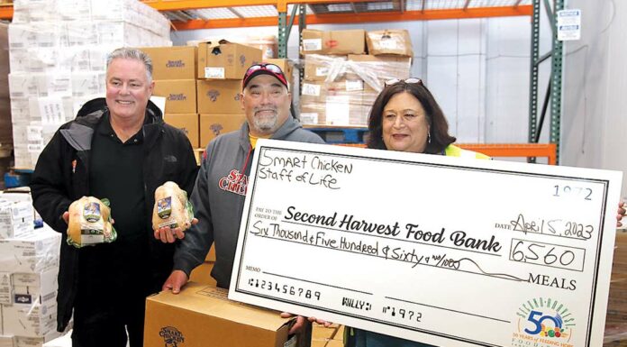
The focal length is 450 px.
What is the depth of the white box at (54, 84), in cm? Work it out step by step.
Endpoints: (36, 84), (71, 84)
Real size ≈ 34.0 cm
Size in the image = 71 − 36 = 35 px
Depth = focal length × real size / size in the image = 450 × 34.0 / 35 = 437.1 cm
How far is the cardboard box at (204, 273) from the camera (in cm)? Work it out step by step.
Endpoints: (189, 281), (215, 281)
Real size ≈ 18.5 cm
Size in the image = 215 − 189 = 26 px
Depth = focal length × real size / size in the image = 450 × 18.5 / 26 = 320.2 cm
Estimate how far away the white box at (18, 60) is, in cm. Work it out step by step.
Endpoints: (18, 49), (18, 71)
Real size ≈ 22.9 cm
Size in the image = 71 − 49 = 22 px
Depth = focal length × real size / size in the image = 450 × 22.9 / 22 = 468.4 cm
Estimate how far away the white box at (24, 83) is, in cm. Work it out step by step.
Endpoints: (8, 86), (36, 86)
Real size ≈ 28.3 cm
Size in the image = 36 − 8 = 28 px
Depth = focal length × real size / size in the image = 450 × 28.3 / 28 = 454.8 cm
